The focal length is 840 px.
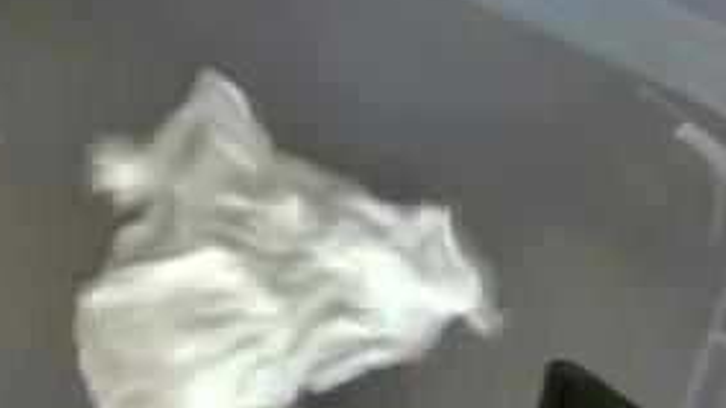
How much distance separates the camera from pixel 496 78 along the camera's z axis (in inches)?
8.89

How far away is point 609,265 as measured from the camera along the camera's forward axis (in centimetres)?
22.3

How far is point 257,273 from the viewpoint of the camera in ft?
0.609

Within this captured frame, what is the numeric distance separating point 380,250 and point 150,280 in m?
0.053

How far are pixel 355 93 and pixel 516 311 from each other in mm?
69

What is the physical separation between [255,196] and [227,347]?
0.034 m

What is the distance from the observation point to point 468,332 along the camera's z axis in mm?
217

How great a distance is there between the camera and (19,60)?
215 mm

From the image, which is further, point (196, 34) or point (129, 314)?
point (196, 34)

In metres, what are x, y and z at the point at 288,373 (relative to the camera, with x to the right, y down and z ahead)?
(-0.017, 0.037, 0.189)

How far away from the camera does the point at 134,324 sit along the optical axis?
174mm

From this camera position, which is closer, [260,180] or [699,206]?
[260,180]

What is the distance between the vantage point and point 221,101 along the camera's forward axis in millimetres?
198

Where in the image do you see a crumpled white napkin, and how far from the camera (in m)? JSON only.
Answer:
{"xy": [270, 304], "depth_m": 0.187}

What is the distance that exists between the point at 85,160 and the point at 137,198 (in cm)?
3.8

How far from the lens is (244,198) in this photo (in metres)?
0.188

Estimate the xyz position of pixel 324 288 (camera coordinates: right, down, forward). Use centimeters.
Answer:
(-0.9, 1.9, 19.3)

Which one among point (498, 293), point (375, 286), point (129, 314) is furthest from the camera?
point (498, 293)
